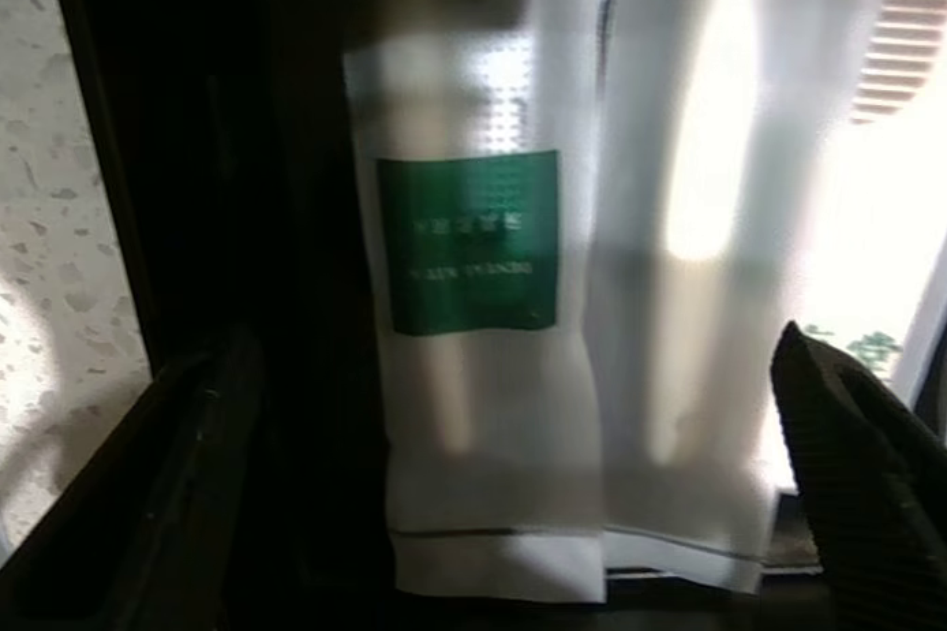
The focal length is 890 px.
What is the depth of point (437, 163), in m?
0.138
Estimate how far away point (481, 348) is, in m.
0.152
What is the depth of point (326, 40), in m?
0.144
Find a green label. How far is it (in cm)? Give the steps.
Position in the image: (472, 209)
Edge pixels: (467, 158), (476, 329)
Apparent span = √((476 - 467)² + (329 - 158)²) = 171 px
Actual span ≈ 2.8 cm
Depth = focal length · actual span / apparent span = 890 · 2.8 / 171 = 14.6 cm
